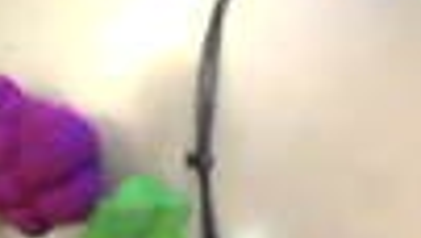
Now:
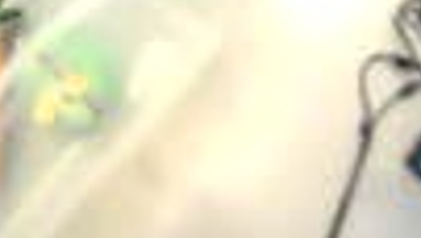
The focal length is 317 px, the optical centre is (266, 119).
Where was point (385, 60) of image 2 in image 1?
out of view
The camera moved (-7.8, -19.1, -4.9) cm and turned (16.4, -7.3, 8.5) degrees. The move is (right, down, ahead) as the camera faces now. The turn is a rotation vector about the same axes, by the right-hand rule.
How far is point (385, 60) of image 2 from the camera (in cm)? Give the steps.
Same point in image 1: out of view, so can't triangulate
Estimated depth: about 32.7 cm
